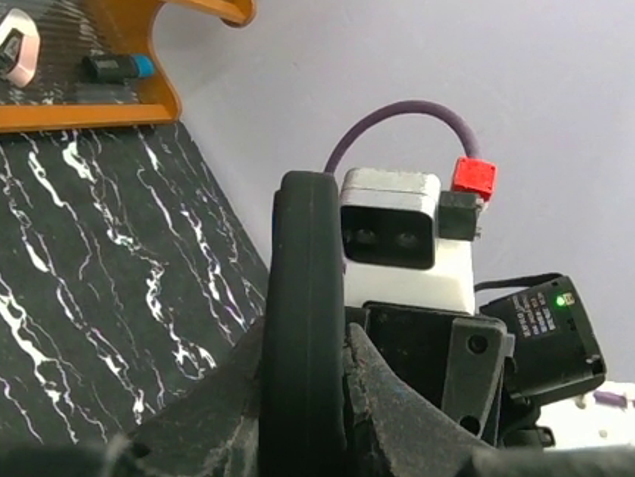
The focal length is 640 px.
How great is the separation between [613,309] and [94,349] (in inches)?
22.79

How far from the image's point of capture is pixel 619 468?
0.108ft

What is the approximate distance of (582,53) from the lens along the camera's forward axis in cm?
69.0

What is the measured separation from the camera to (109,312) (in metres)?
0.526

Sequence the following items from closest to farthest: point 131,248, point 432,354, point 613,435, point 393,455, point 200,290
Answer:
point 393,455
point 432,354
point 613,435
point 131,248
point 200,290

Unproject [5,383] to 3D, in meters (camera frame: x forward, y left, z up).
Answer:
(0.410, 0.204, -0.094)

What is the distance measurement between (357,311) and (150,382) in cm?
30.9

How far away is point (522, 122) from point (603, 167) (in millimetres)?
102

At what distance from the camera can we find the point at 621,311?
2.427ft

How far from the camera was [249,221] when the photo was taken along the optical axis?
826mm

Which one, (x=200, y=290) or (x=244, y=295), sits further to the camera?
(x=244, y=295)

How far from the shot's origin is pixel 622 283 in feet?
2.405

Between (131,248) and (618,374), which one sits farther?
(618,374)

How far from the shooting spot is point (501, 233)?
75.9 centimetres

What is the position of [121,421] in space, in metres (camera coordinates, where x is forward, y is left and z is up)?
(0.478, 0.149, -0.139)

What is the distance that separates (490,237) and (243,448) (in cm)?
72.3

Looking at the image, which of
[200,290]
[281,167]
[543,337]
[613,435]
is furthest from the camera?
[281,167]

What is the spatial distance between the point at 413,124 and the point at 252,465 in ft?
2.345

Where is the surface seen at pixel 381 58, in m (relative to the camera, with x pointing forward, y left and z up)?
(0.752, -0.075, 0.211)

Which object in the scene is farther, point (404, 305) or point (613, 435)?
point (613, 435)

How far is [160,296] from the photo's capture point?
1.959 ft

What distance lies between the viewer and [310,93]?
78.7 centimetres

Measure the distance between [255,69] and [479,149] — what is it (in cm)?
29.3
